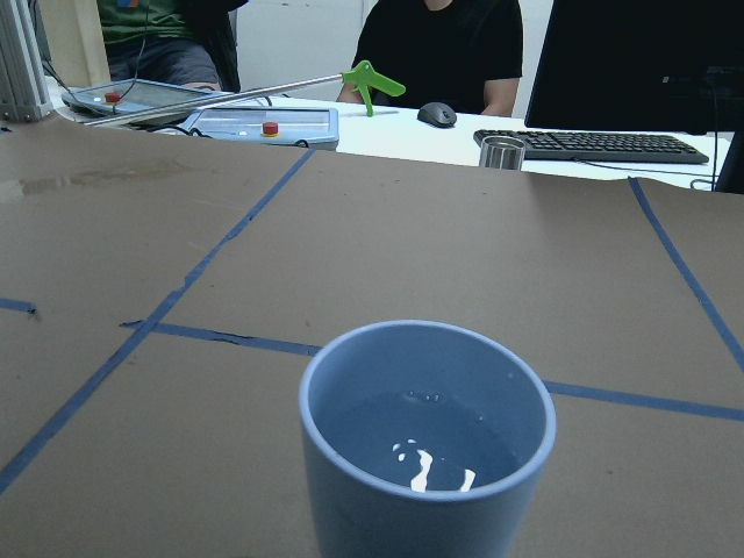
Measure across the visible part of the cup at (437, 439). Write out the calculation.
True size ≈ 7.2 cm
Edges: (303, 439), (553, 439)
Size in pixels = 553 − 303 = 250 px
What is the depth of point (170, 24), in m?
1.584
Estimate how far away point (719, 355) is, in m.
0.367
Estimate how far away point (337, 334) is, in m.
0.365
